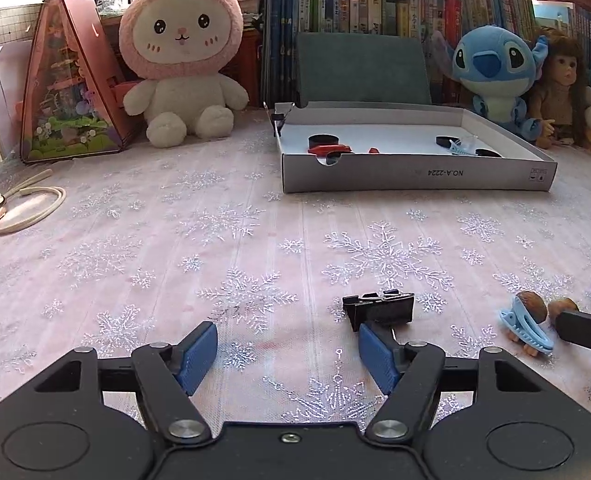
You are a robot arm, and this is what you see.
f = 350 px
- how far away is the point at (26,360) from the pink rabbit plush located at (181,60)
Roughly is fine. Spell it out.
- thirty-eight centimetres
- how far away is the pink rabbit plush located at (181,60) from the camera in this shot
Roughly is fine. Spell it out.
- thirty-eight centimetres
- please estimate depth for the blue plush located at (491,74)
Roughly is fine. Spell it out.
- forty-three centimetres
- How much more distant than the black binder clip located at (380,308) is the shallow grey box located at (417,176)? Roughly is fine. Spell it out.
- twelve centimetres
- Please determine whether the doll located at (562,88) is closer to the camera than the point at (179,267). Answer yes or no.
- no
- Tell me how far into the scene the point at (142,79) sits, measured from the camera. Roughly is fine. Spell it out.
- forty centimetres
